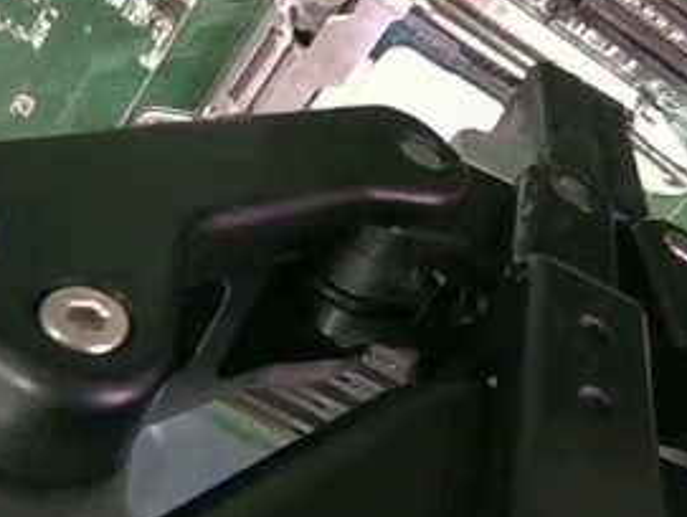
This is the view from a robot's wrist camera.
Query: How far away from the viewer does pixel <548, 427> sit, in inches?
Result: 3.1
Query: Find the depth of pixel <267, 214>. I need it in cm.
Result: 9.7
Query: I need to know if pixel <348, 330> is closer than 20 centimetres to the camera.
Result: Yep
